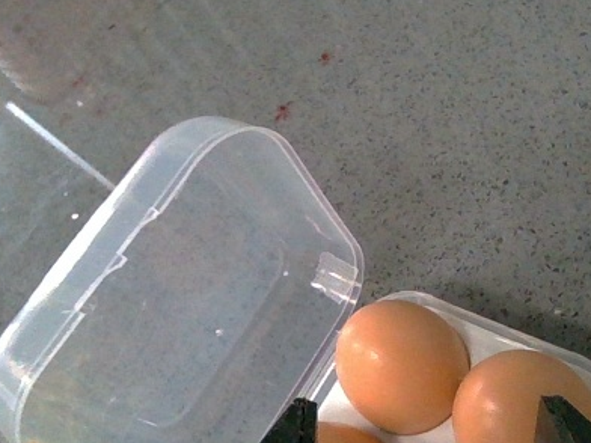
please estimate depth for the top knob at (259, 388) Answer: Not found.
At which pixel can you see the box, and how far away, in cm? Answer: (590, 380), 15.3cm
